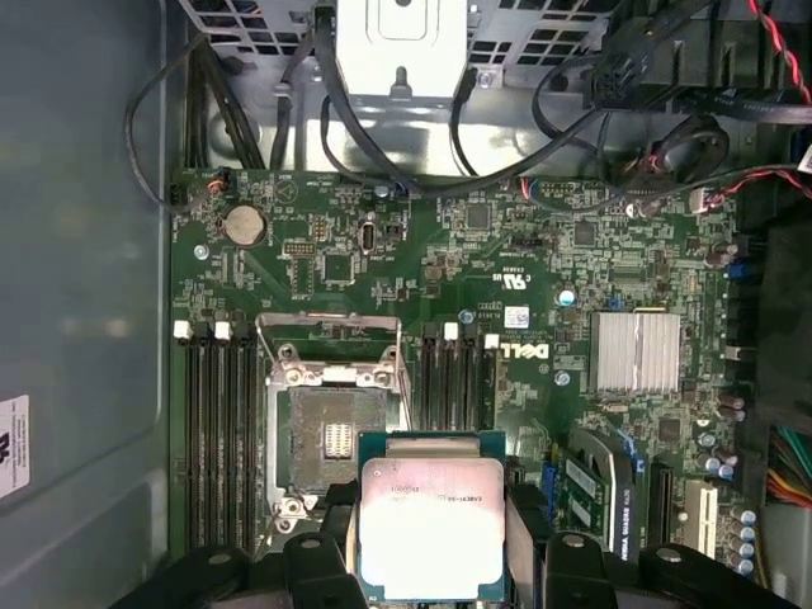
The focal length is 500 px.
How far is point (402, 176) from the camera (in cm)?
23.7
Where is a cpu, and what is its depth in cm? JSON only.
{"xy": [430, 527], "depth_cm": 14.5}
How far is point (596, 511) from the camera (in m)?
0.213
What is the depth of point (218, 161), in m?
0.283
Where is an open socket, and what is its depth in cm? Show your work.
Position in the image: (333, 425)
Edges: (267, 410), (409, 401)
Size in the image = √((409 − 267)² + (410 − 401)²) = 142 px
Real size ≈ 7.7 cm
Distance = focal length × real size ÷ size in the image = 500 × 7.7 ÷ 142 = 27.1 cm
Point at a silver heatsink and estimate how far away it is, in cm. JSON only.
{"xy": [633, 348], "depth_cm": 26.6}
